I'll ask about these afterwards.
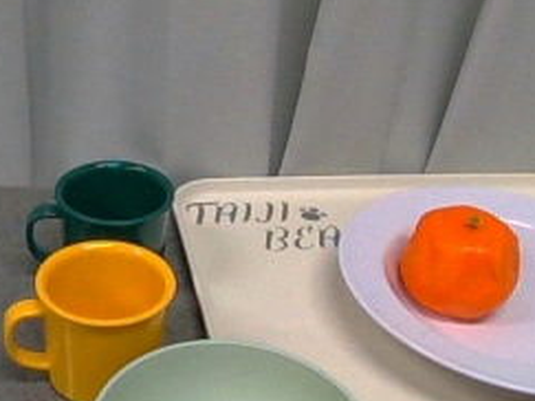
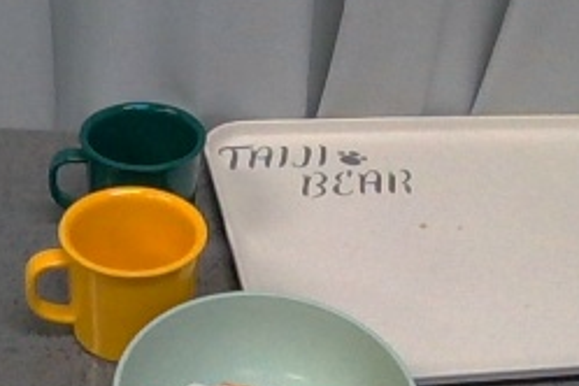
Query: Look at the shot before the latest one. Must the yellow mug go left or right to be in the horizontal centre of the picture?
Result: Right
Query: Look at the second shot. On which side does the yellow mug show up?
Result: Left
